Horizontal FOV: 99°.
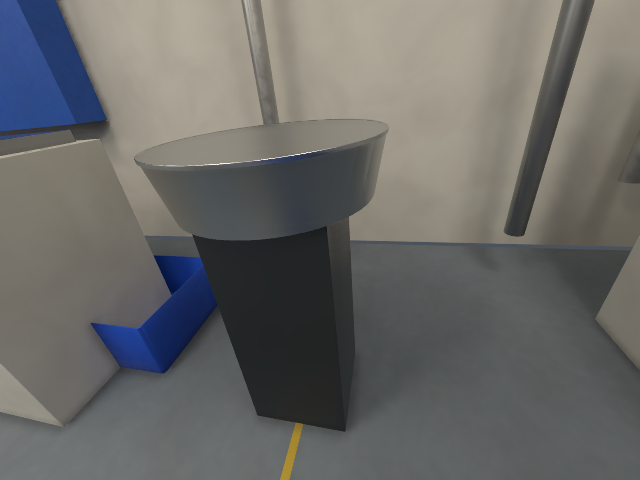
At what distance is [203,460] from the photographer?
0.96 meters

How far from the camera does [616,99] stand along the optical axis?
4.802ft

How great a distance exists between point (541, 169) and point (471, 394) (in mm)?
1081

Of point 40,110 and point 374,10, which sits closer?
point 374,10

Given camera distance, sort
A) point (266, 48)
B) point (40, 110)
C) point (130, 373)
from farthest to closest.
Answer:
point (40, 110) > point (266, 48) > point (130, 373)

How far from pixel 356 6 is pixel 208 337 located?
197.7cm

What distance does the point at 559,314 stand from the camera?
4.503 feet

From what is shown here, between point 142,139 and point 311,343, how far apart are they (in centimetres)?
226.7

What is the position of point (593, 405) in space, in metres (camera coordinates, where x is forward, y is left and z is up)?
(0.996, -0.998, -0.604)

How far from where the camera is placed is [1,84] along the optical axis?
6.275 feet

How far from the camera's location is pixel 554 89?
45.46 inches

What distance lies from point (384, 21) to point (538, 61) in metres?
0.85

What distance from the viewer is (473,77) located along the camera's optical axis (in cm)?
154.8

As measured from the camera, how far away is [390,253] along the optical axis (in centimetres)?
200.8

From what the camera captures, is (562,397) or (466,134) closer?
(562,397)

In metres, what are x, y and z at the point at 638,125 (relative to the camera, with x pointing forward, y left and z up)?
(1.497, -1.746, 0.628)

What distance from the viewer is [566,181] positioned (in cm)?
170.1

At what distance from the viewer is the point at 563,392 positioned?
1045 millimetres

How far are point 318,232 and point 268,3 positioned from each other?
1696 millimetres

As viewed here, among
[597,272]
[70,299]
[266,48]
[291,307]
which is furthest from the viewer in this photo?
[597,272]

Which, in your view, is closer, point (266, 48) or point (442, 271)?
point (266, 48)

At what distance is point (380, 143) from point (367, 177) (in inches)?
3.02

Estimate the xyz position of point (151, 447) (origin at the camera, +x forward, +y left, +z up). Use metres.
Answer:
(1.012, 0.625, -0.769)
